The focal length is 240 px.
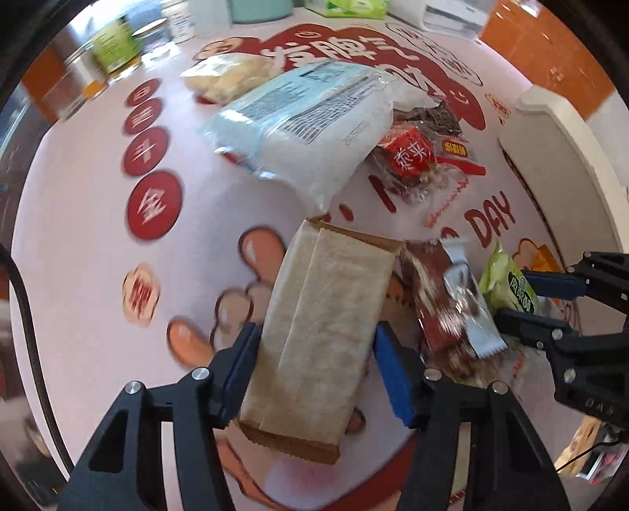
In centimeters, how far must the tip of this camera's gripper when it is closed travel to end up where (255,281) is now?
4.3

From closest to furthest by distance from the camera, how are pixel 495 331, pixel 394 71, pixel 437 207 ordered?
pixel 495 331 < pixel 437 207 < pixel 394 71

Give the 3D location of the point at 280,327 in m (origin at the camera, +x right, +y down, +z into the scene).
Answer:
(-0.015, 0.029, 0.112)

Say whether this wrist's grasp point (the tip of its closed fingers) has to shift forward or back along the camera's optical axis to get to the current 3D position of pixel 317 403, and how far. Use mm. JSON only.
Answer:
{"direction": "back", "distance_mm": 30}

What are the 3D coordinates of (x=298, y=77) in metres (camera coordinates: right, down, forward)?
(-0.012, -0.153, 0.151)

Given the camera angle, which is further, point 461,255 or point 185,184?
point 185,184

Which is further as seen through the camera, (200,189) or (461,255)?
(200,189)

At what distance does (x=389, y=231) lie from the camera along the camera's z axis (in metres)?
0.15

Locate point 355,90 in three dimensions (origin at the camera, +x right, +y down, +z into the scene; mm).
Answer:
(30, -121, 133)

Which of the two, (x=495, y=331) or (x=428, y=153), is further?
(x=428, y=153)

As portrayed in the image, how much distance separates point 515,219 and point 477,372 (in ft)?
0.50

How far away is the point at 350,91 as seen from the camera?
0.13 meters

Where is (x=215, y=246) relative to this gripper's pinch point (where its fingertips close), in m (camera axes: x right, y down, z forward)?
(-0.061, -0.047, 0.012)

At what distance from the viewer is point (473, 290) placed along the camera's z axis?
111mm

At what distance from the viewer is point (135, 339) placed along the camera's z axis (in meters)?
0.12

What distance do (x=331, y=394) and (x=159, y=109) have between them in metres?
0.29

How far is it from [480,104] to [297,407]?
0.37 meters

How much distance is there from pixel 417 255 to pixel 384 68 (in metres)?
0.24

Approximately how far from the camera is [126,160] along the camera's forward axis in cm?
15.9

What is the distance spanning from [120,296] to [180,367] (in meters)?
0.07

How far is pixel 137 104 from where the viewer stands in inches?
7.09

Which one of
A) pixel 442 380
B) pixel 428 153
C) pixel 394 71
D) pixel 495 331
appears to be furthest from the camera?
pixel 394 71

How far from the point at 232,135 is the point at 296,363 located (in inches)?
5.66

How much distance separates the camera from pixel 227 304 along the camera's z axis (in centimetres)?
13.4

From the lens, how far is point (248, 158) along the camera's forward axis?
134 millimetres

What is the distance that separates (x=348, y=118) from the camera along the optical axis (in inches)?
4.88

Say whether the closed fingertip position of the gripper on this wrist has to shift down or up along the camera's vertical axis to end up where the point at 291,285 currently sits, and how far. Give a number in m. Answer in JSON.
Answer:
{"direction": "up", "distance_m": 0.025}
